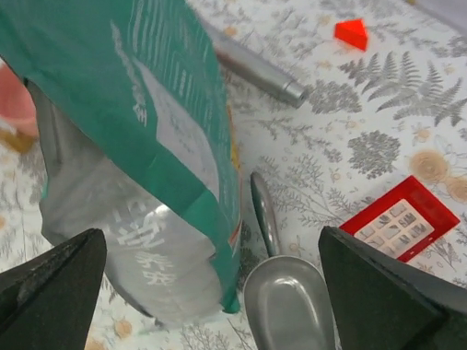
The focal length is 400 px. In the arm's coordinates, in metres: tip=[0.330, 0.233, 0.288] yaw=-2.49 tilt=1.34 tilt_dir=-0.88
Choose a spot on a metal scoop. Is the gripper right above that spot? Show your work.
Metal scoop: pixel (284, 291)
Spot straight below the gripper: (260, 328)
Gap right in the picture ≈ 0.026 m
Gap up in the picture ≈ 0.036 m
Picture right, in the arm's axes = (cos(yaw), sin(yaw)) = (cos(-2.49), sin(-2.49)) = (-0.795, -0.606)
Picture up, in the arm's axes = (-sin(yaw), cos(yaw)) = (0.606, -0.795)
Move = gap right × picture right + gap up × picture up = 0.026 × (-0.795, -0.606) + 0.036 × (0.606, -0.795) = (0.001, -0.044) m
Target = tip + move = (0.330, 0.233) + (0.001, -0.044) = (0.331, 0.189) m
Length of the move = √(0.001² + (-0.044)²) = 0.044 m
Lined up (within 0.02 m)? 0.044 ≥ 0.02, so no
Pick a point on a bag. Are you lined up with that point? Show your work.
Bag: pixel (88, 24)
Spot straight below the gripper: (260, 328)
Gap right in the picture ≈ -0.038 m
Gap up in the picture ≈ 0.068 m
Picture right, in the arm's axes = (cos(yaw), sin(yaw)) = (cos(-2.49), sin(-2.49)) = (-0.795, -0.606)
Picture up, in the arm's axes = (-sin(yaw), cos(yaw)) = (0.606, -0.795)
Move = gap right × picture right + gap up × picture up = -0.038 × (-0.795, -0.606) + 0.068 × (0.606, -0.795) = (0.071, -0.031) m
Target = tip + move = (0.330, 0.233) + (0.071, -0.031) = (0.401, 0.202) m
Length of the move = √(0.071² + (-0.031)²) = 0.077 m
Lined up (within 0.02 m)? 0.077 ≥ 0.02, so no
